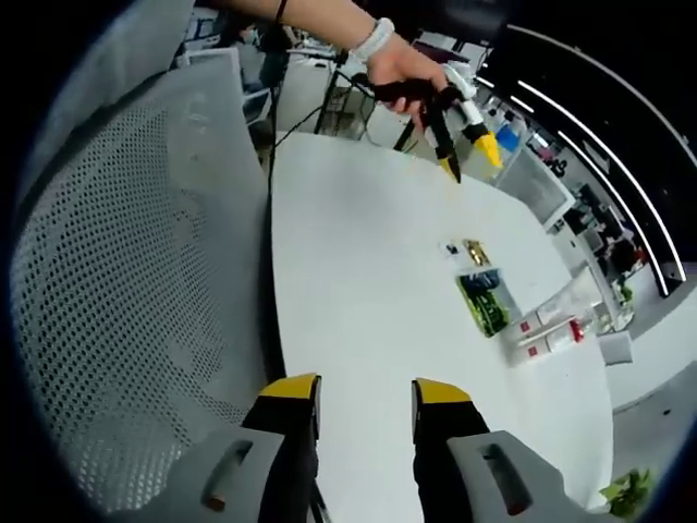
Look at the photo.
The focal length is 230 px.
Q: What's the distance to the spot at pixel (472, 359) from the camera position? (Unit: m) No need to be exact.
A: The depth is 0.29m.
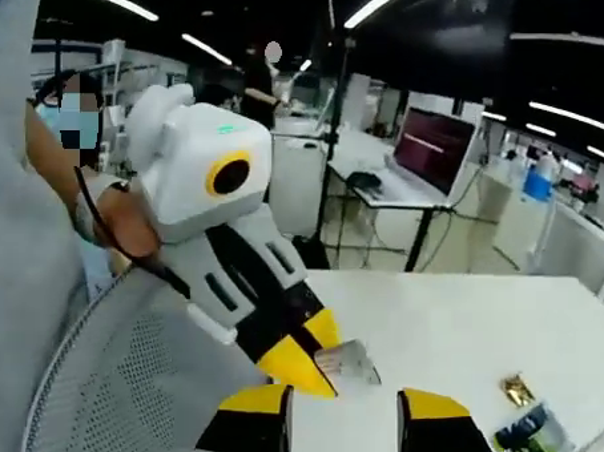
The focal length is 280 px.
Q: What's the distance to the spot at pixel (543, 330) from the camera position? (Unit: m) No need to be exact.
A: The depth is 0.44m.
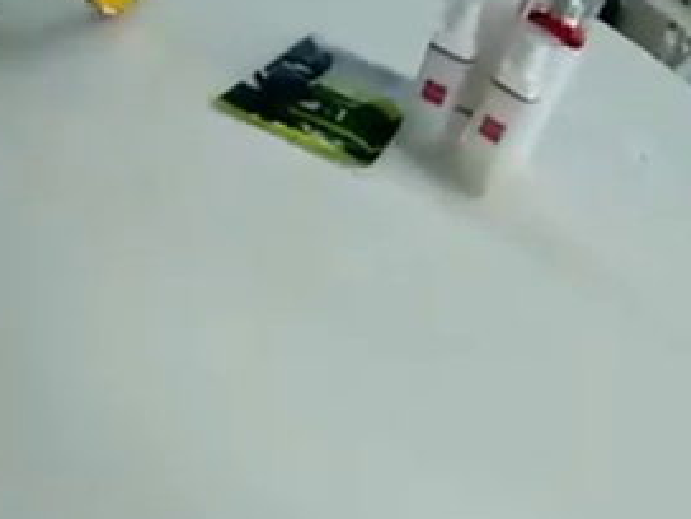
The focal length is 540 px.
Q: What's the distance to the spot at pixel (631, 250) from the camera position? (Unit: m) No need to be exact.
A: The depth is 0.38m.
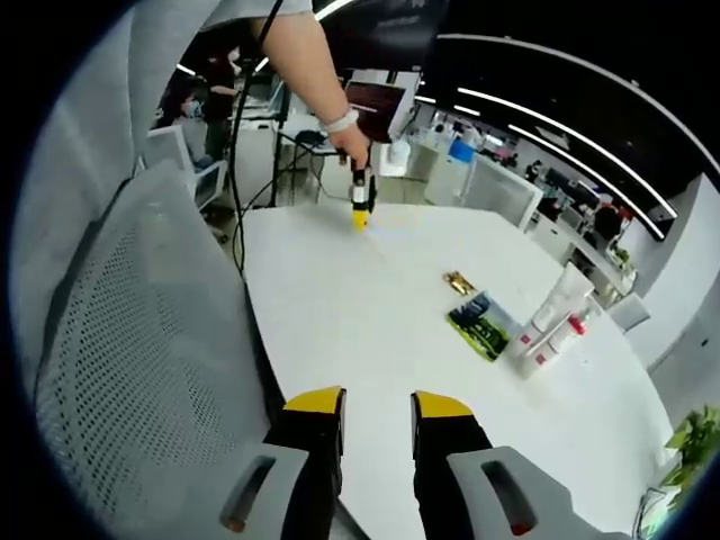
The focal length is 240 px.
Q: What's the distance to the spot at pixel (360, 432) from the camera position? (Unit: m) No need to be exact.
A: The depth is 0.22m.
